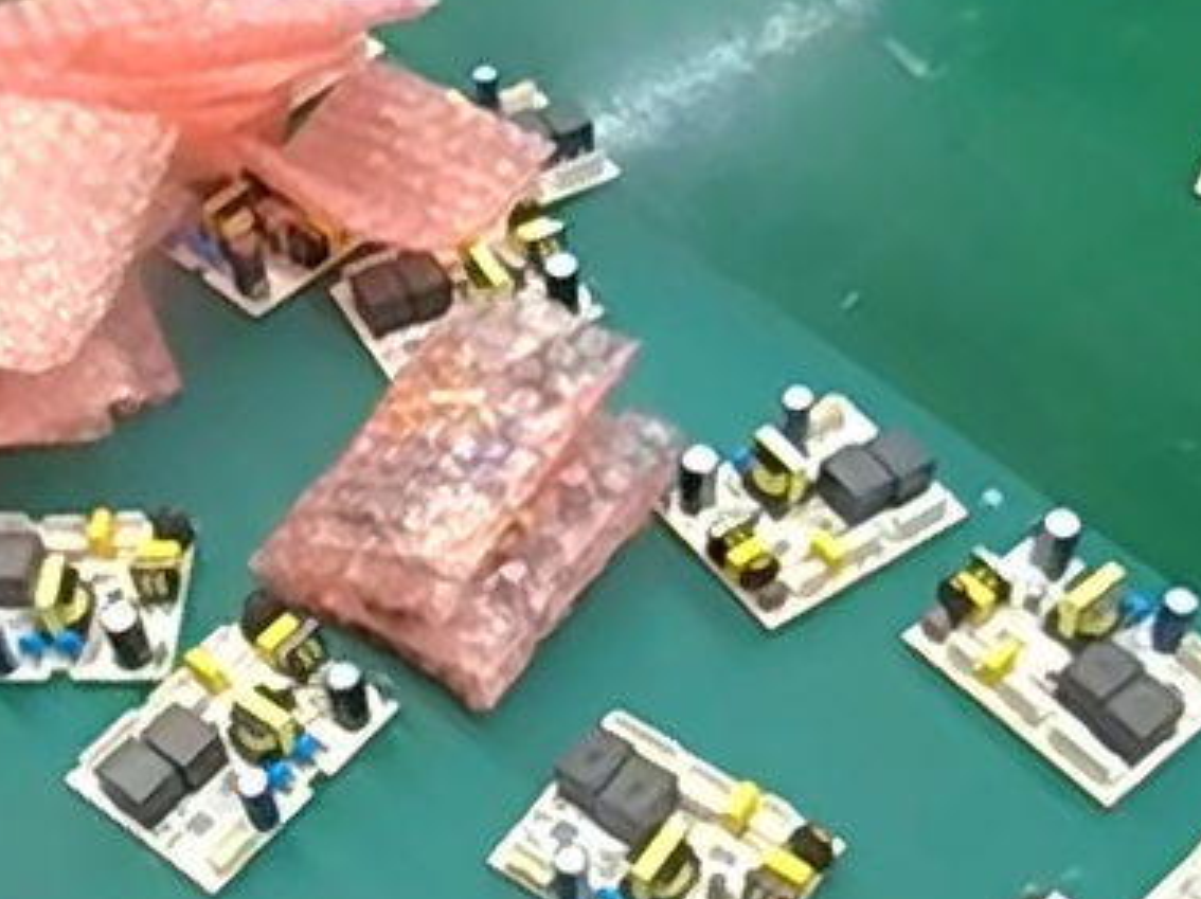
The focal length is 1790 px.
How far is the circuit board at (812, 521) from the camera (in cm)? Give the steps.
Edges: (702, 562), (912, 437)
Real size ~ 7.8 cm
Apparent size = sqrt((912 - 702)**2 + (562 - 437)**2) = 244 px
Distance from the camera = focal length * real size / apparent size = 1790 * 7.8 / 244 = 57.2 cm
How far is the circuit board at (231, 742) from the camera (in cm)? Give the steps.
Edges: (323, 631), (125, 831)
Real size ~ 8.4 cm
Apparent size = sqrt((323 - 125)**2 + (831 - 631)**2) = 281 px
Distance from the camera = focal length * real size / apparent size = 1790 * 8.4 / 281 = 53.5 cm
